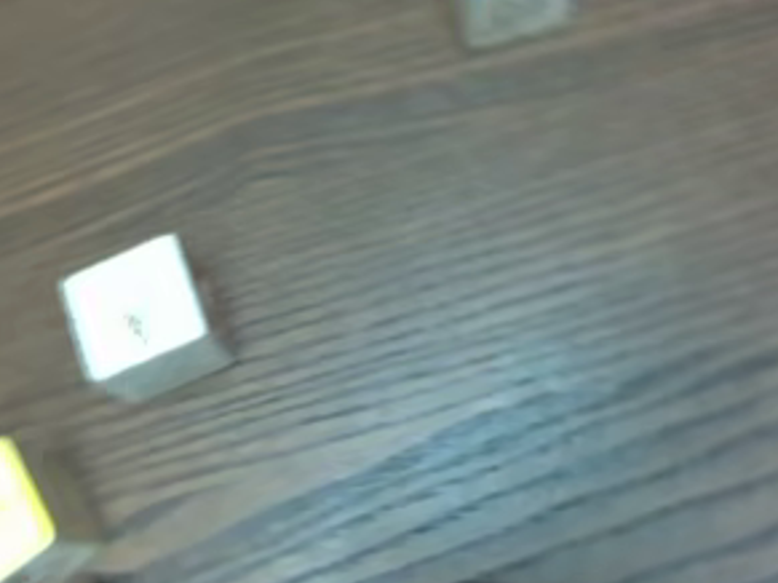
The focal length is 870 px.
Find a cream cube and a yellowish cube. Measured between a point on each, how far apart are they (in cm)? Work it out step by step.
Cream cube: pixel (151, 346), depth ≈ 20.9 cm
Yellowish cube: pixel (4, 525), depth ≈ 20.2 cm
Offset in the image plane ≈ 5.3 cm
Depth offset = 20.9 − 20.2 = 0.7 cm
Straight-line distance = √(offset in the image plane² + depth offset²) = √(5.3² + 0.7²) = 5.3 cm
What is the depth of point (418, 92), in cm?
25.2
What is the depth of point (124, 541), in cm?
22.7
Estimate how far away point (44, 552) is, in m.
0.201
